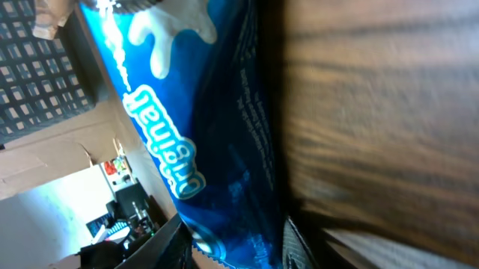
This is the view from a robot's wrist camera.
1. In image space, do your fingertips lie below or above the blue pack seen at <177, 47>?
In the image, the fingertips are below the blue pack seen at <177, 47>.
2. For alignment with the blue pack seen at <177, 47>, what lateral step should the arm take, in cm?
Should be 1.3 cm left.
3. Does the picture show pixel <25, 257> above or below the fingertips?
In the picture, pixel <25, 257> is below the fingertips.
